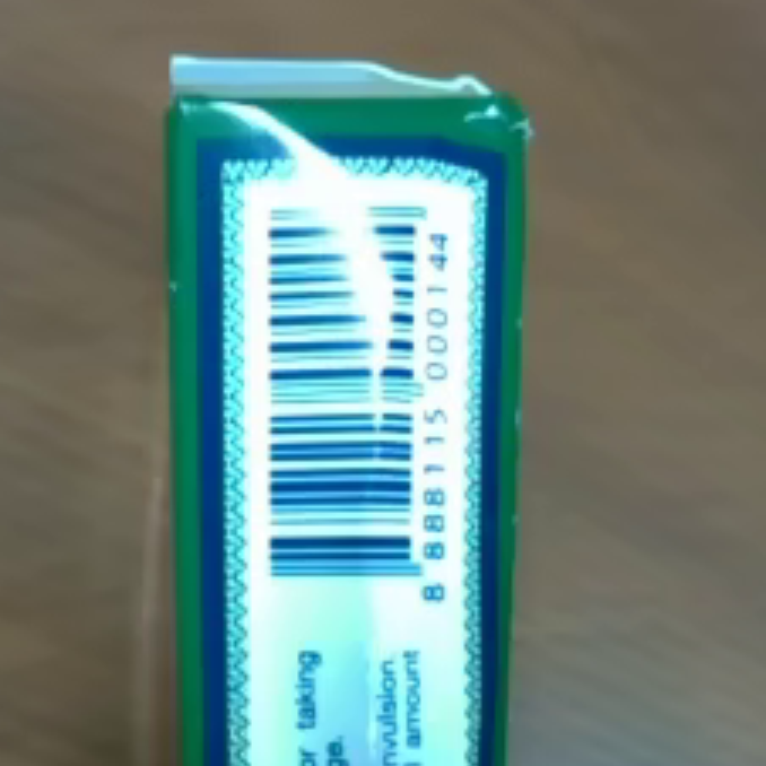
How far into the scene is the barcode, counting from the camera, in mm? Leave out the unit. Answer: 68
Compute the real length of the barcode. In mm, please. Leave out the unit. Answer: 22
